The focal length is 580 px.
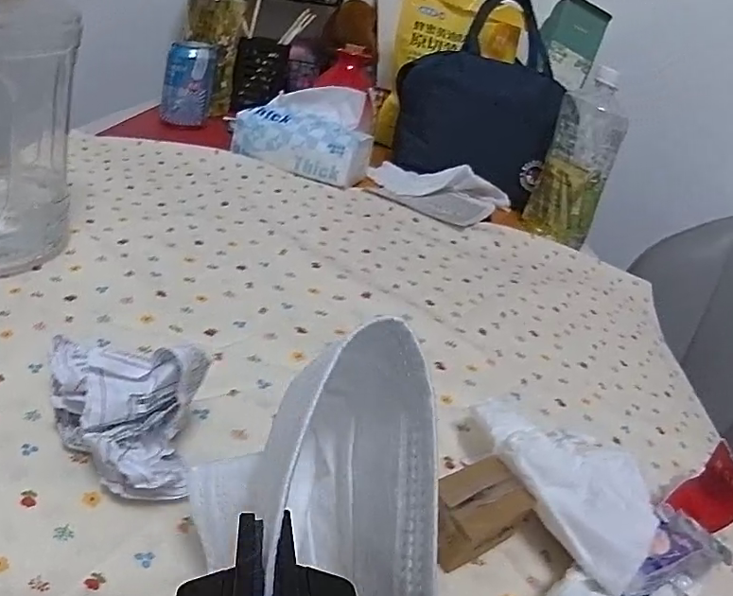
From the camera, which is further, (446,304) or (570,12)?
(570,12)

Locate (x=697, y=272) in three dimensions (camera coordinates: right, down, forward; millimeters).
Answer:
(471, -51, 729)

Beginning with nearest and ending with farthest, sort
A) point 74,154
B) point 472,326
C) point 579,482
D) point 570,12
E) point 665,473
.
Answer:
point 579,482, point 665,473, point 472,326, point 74,154, point 570,12

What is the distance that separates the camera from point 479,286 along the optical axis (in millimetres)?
499

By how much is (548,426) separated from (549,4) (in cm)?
90.0

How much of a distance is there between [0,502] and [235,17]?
0.76 m

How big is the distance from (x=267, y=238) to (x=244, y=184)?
132mm

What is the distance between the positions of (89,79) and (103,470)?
3.436ft

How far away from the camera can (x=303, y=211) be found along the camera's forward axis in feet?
1.75

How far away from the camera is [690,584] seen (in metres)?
0.25

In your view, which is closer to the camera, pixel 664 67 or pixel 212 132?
pixel 212 132

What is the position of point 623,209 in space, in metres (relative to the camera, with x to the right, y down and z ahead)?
(0.537, -0.194, 1.119)

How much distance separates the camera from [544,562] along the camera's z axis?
0.798ft

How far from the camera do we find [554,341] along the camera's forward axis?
0.45 m

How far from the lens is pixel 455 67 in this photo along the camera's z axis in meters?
0.71

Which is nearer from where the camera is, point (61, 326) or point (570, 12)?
point (61, 326)

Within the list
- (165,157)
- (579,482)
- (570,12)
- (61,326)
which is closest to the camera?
(579,482)

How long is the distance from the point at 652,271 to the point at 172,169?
63.6 cm

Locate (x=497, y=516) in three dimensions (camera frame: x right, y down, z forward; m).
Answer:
(0.057, 0.088, 0.226)

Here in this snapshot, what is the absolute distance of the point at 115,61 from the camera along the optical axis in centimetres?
99.1

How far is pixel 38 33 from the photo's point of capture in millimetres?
272

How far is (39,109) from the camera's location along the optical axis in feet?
0.98

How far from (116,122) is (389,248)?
1.456 ft
